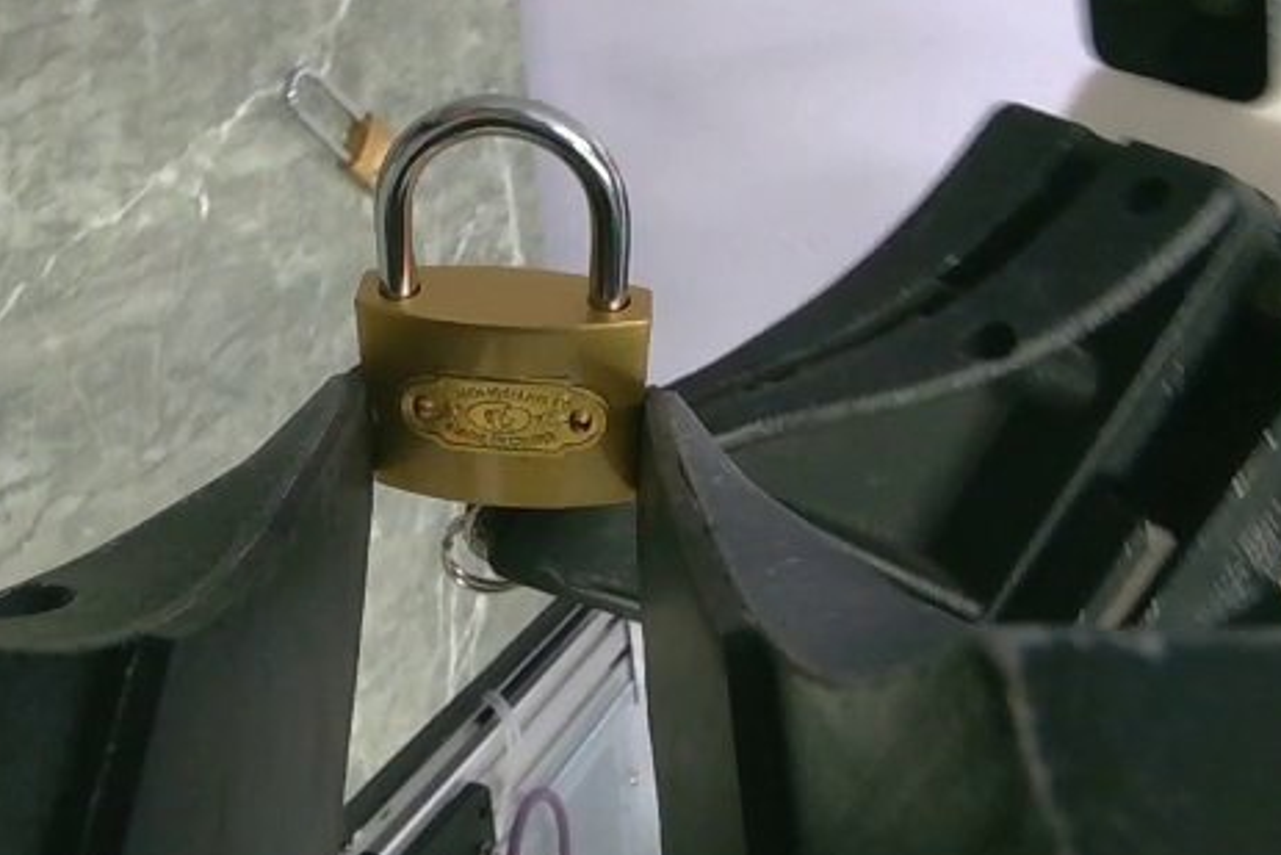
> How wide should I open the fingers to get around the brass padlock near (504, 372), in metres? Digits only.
0.036
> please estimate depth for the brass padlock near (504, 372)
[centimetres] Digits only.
13.5
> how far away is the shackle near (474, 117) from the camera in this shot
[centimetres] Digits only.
12.7
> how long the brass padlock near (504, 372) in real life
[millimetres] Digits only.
53
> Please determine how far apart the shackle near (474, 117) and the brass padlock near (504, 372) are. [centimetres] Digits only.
3.2
